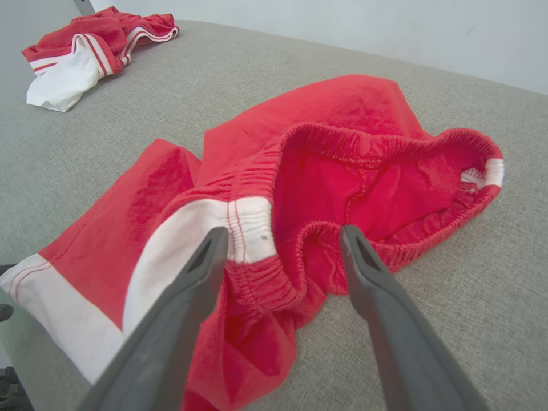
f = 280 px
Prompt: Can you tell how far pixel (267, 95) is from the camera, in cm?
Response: 30.4 cm.

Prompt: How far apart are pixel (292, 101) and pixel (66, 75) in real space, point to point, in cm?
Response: 34.5 cm.

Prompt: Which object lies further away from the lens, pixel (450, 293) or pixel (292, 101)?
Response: Pixel (292, 101).

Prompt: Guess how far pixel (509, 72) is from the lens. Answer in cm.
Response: 40.2 cm.

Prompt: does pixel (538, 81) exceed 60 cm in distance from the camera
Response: Nope.

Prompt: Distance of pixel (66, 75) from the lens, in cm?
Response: 37.4 cm.

